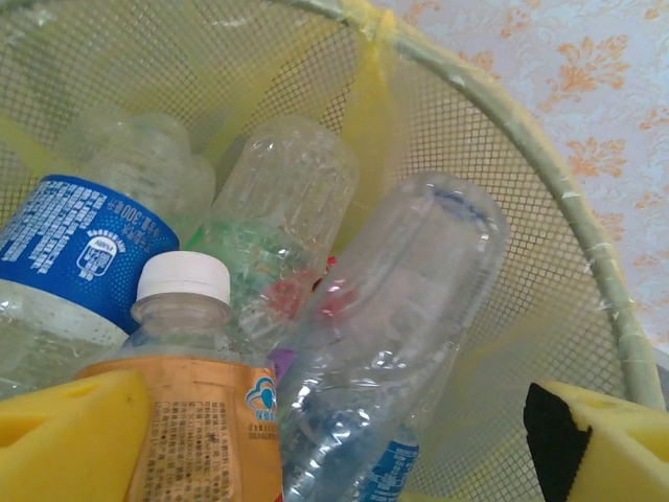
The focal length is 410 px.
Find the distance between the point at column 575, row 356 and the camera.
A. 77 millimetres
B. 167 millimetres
B. 167 millimetres
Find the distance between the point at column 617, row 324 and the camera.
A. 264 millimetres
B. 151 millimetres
B. 151 millimetres
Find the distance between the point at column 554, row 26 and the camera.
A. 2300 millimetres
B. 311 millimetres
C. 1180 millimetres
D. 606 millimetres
B. 311 millimetres
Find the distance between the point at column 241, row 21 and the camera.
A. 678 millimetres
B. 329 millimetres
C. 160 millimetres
C. 160 millimetres
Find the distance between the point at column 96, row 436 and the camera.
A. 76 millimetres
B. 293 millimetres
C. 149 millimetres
A. 76 millimetres
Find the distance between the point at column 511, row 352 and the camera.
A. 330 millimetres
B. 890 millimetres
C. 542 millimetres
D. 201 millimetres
D. 201 millimetres
